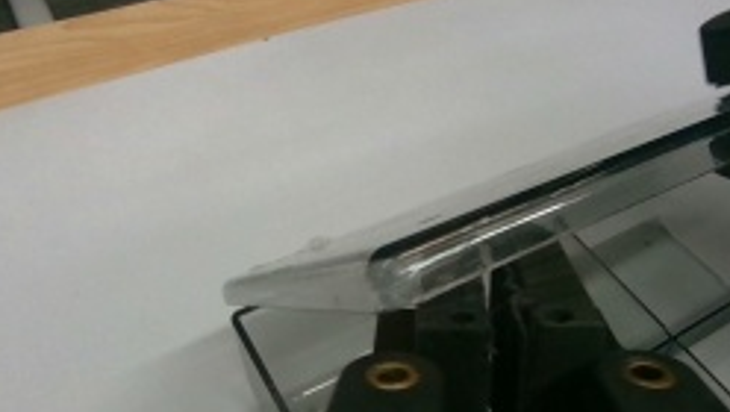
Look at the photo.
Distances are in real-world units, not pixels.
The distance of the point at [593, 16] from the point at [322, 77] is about 17cm.
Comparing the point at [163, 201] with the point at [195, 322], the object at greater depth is the point at [163, 201].
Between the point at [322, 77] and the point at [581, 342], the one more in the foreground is the point at [581, 342].
